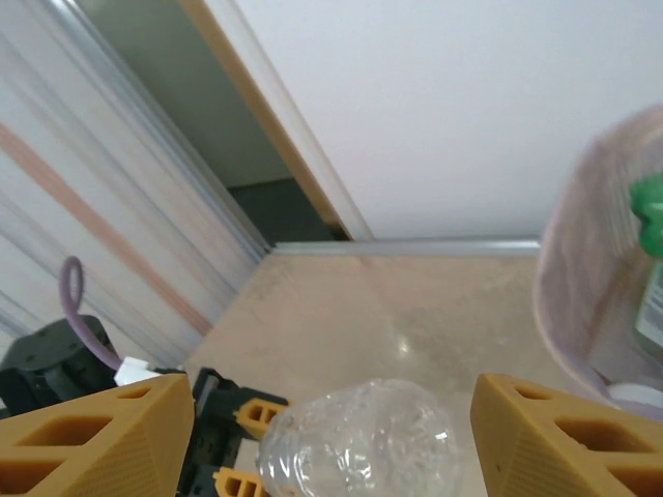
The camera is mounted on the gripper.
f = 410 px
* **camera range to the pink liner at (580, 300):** 27.2 cm
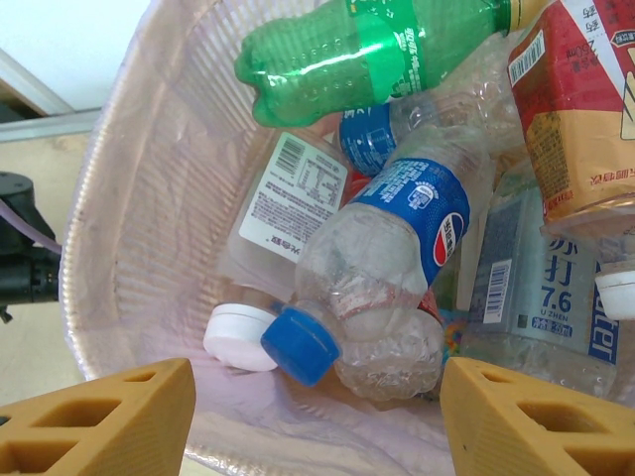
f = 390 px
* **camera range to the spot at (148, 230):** 18.3 cm
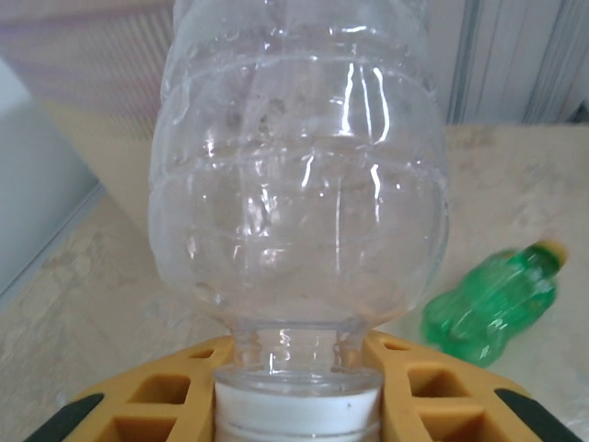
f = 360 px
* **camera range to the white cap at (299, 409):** 5.7 cm
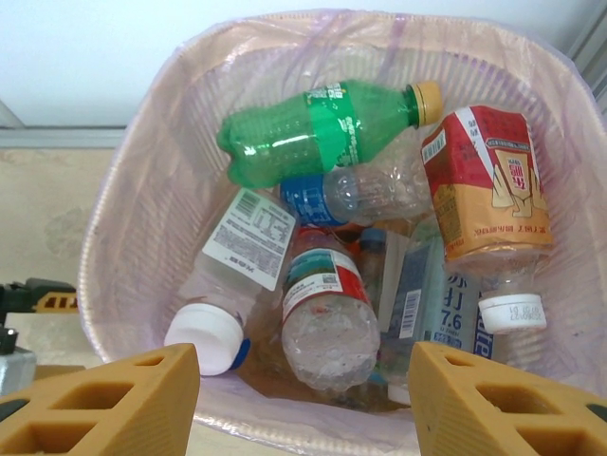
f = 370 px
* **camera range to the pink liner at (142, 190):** 21.4 cm
